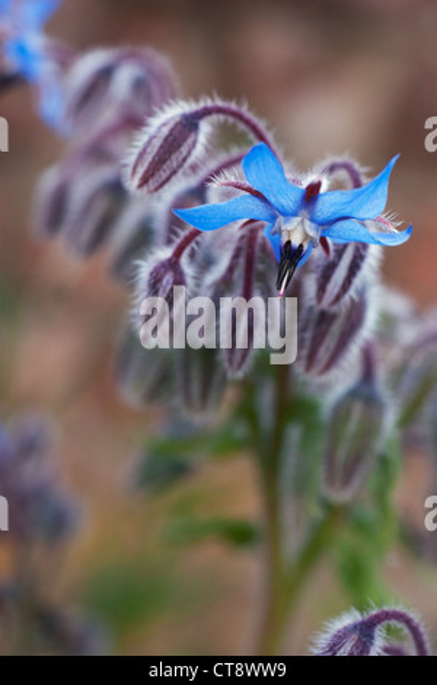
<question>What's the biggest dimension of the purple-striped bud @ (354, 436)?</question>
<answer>I'd guess 1.9 cm.</answer>
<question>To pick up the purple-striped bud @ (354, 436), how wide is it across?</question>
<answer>I'd say 0.7 cm.</answer>
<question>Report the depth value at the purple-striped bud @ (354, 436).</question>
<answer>Around 19.0 cm.</answer>
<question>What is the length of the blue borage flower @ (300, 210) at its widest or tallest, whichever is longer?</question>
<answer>I'd guess 2.3 cm.</answer>
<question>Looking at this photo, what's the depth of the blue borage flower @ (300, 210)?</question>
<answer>Depth: 15.8 cm.</answer>
